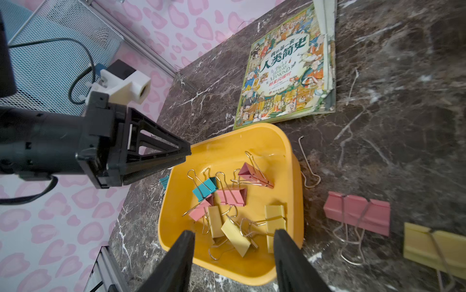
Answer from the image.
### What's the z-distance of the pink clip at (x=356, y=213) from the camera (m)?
0.155 m

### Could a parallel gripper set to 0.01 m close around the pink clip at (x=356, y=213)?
no

